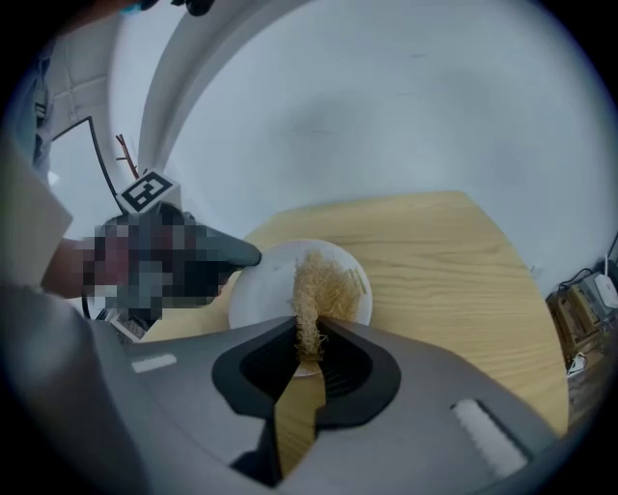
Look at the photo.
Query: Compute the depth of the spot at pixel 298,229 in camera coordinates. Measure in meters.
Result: Its depth is about 0.360 meters.
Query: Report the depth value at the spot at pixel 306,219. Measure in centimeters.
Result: Roughly 39.0 centimeters.
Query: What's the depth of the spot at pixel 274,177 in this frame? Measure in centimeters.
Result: About 46.4 centimeters from the camera.
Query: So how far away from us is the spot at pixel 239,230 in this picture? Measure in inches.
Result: I'd say 30.3 inches.
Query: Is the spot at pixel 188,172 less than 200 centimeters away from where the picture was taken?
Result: Yes
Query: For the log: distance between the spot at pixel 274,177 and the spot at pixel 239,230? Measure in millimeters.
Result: About 435 millimeters apart.
